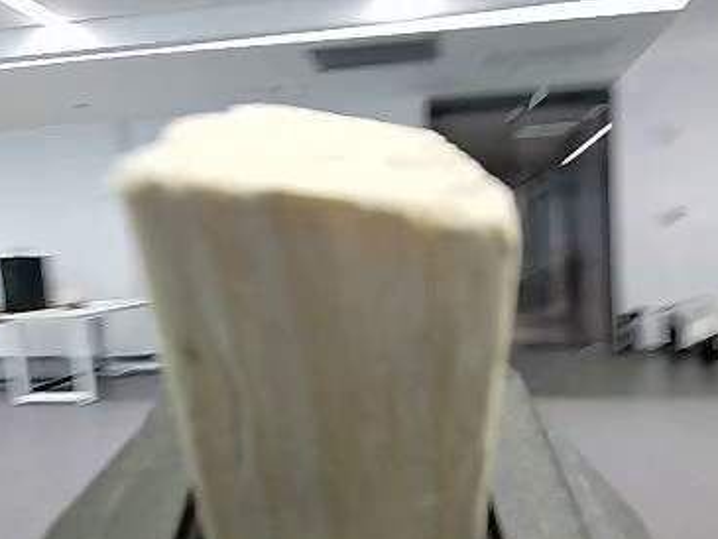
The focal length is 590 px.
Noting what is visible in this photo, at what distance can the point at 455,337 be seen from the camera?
5.9 cm

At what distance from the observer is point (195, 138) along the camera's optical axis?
0.214ft

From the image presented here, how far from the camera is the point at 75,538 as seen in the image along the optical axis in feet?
0.20

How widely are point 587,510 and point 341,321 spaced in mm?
33

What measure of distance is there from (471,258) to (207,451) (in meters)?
0.03

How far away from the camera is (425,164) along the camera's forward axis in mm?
67

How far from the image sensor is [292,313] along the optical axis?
5.9cm

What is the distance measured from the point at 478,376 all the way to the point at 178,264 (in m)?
0.03

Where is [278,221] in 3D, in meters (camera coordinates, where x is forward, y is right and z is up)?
(0.058, -0.008, 0.004)

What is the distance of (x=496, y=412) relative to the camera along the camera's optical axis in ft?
0.20

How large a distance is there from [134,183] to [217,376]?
0.064 ft

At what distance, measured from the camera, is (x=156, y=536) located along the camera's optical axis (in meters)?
0.06

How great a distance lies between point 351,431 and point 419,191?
2.5 centimetres

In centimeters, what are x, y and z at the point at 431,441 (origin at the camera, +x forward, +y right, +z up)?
(5.7, 0.7, -1.7)

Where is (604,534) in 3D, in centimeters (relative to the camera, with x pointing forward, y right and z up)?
(5.8, 2.6, -2.8)

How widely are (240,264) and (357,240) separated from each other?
0.01 m

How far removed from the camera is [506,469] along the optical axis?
0.06 meters

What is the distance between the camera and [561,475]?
64mm
